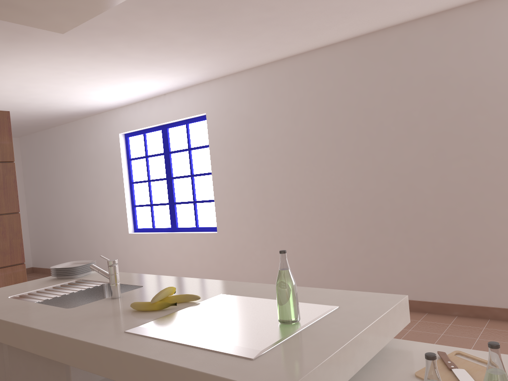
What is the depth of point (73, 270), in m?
2.670
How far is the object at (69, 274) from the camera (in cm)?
268.0
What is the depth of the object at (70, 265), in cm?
268.0
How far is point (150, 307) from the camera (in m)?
1.709
